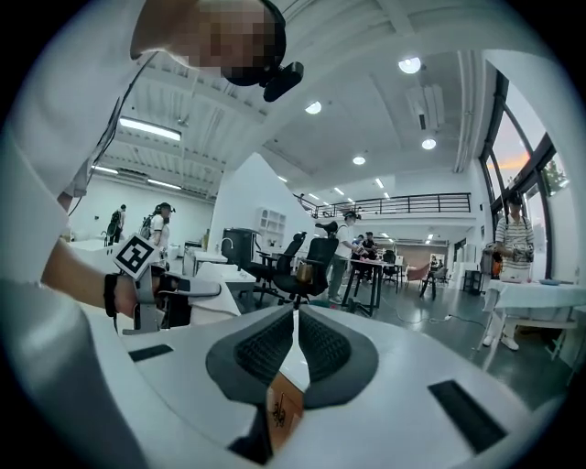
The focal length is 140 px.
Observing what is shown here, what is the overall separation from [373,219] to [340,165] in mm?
2913

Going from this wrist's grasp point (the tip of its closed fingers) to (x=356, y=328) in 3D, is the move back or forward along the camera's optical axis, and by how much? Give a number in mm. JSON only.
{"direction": "back", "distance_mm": 39}

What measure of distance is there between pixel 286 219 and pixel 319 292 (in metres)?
3.72

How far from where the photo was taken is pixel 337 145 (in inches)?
179.40

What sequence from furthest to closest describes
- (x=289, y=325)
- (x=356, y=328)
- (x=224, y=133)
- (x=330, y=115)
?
(x=330, y=115)
(x=224, y=133)
(x=289, y=325)
(x=356, y=328)

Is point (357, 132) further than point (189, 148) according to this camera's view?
Yes

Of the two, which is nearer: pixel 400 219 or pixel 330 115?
pixel 330 115

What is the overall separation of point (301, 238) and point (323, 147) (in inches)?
172.53

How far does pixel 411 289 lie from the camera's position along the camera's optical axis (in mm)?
3418

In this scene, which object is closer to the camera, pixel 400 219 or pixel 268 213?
pixel 268 213

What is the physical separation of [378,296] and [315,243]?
1.60 m

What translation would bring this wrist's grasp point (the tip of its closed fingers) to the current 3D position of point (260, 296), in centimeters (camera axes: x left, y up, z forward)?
(60.5, -98.6, 205.4)

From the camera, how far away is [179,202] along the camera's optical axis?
4.51 metres

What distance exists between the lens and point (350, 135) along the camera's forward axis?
13.126 feet

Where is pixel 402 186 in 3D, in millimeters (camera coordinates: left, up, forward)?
(-4562, 2088, 4922)

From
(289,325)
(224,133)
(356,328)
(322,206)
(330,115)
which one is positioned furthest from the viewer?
(322,206)

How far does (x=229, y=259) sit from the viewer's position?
2.52 m

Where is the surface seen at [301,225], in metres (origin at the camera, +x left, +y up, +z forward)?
(-0.197, 0.360, 5.591)

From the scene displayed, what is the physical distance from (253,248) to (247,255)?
188 millimetres

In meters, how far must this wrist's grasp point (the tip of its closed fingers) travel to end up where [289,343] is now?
0.04

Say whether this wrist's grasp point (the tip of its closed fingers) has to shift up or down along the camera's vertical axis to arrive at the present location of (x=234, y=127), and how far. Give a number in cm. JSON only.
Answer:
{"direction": "up", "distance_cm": 194.1}

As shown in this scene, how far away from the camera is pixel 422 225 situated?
14.844ft

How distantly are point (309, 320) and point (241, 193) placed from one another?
381.5cm

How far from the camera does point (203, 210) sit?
5.18m

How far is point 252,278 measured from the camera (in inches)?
52.94

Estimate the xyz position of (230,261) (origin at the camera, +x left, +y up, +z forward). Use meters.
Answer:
(1.303, -0.527, 2.513)

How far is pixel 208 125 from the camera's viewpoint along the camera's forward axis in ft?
6.08
